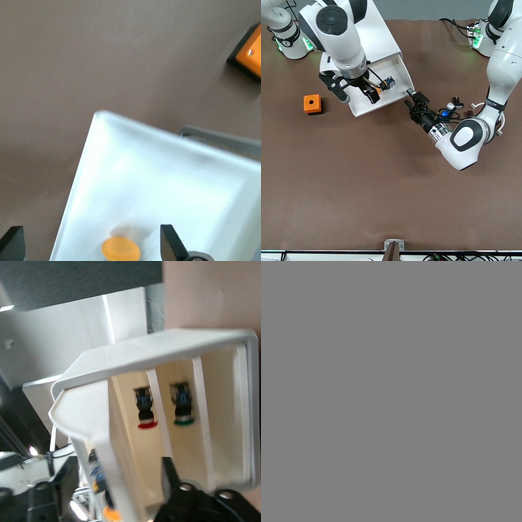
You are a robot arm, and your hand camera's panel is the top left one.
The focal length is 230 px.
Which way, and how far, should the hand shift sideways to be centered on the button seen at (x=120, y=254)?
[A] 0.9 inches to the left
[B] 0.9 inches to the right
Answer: [B]
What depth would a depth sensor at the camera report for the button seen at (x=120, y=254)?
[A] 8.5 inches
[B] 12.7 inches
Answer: [A]
